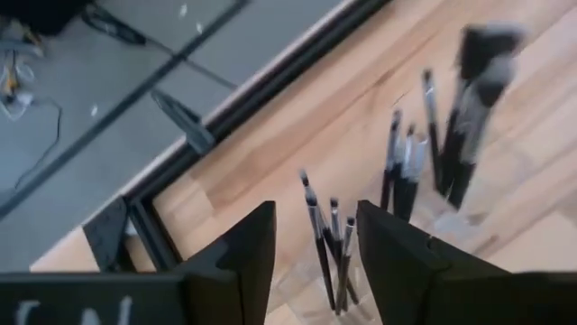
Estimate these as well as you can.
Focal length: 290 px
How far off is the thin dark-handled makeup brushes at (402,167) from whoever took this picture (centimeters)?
19.2 cm.
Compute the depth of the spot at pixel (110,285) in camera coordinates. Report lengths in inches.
1.3 in.
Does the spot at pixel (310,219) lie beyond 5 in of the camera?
Yes.
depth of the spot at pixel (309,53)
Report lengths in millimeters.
313 mm.
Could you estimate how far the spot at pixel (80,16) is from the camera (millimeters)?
1793 mm.
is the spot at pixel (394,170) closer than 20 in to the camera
Yes.
